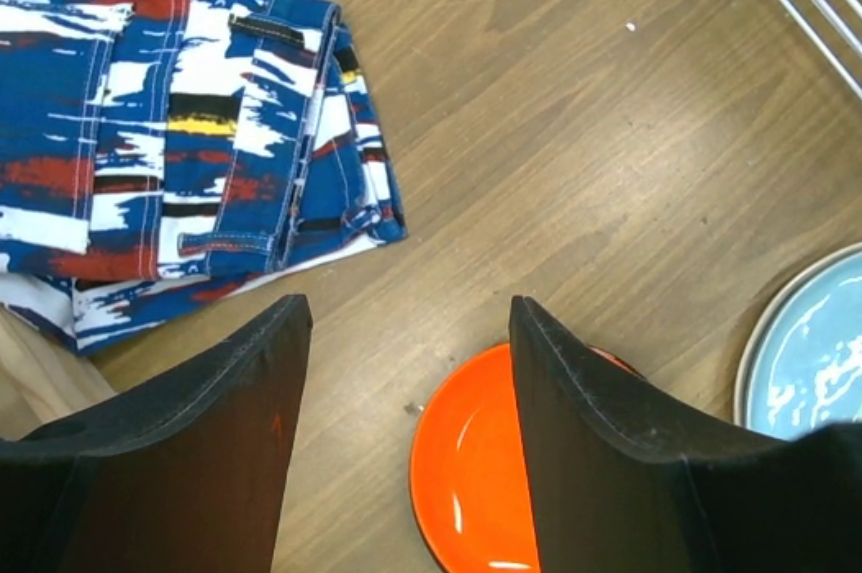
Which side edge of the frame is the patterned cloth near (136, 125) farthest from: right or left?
right
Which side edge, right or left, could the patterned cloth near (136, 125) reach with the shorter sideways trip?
left
